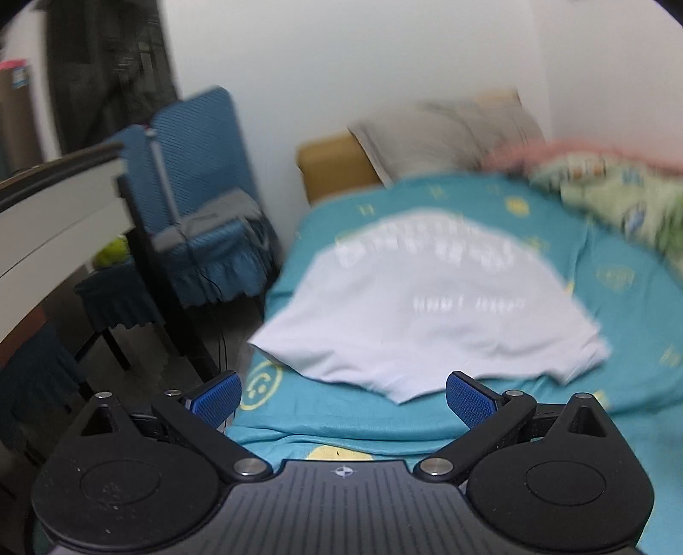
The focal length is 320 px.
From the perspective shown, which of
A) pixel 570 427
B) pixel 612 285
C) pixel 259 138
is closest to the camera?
pixel 570 427

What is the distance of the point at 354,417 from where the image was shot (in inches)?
10.66

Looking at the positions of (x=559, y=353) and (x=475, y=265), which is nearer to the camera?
(x=559, y=353)

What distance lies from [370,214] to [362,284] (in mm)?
401

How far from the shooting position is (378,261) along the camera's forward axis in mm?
406

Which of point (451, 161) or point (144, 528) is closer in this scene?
point (144, 528)

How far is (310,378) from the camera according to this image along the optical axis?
1.106 ft

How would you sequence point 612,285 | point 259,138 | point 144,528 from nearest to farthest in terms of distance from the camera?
point 144,528 → point 612,285 → point 259,138

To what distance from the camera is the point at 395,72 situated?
95.7cm

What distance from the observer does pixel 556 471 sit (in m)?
0.050

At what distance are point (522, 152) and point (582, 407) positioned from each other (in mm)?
943

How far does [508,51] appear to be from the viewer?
867 millimetres

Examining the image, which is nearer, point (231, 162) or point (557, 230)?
point (557, 230)

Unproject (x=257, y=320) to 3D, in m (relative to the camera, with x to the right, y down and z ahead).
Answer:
(-0.324, 0.086, 1.152)

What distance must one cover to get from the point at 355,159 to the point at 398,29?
1.903 feet

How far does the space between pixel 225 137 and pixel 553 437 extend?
50.91 inches

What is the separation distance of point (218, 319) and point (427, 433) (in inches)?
42.20

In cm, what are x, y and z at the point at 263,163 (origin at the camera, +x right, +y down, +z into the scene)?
(-32.2, -52.7, 114.9)

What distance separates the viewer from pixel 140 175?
1.058 metres

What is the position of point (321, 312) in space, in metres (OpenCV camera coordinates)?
(-0.028, 0.018, 0.384)

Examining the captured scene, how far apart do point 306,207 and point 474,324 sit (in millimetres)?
1029

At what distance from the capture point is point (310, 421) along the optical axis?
0.271m

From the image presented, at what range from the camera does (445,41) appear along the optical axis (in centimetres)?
87.5
